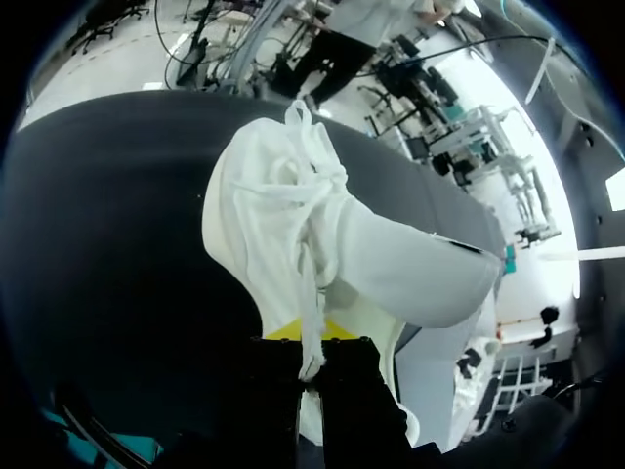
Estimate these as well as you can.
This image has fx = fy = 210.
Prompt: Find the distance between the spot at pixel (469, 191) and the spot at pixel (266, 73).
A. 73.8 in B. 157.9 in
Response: B

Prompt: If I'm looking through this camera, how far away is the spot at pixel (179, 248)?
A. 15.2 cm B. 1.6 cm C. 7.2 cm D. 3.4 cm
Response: A

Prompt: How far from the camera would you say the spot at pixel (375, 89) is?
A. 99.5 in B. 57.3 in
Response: A

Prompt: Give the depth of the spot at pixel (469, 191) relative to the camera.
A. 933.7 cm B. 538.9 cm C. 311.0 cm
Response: C

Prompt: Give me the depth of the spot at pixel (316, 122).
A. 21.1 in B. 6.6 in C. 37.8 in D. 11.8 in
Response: D

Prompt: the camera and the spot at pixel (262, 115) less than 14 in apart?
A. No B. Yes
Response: B

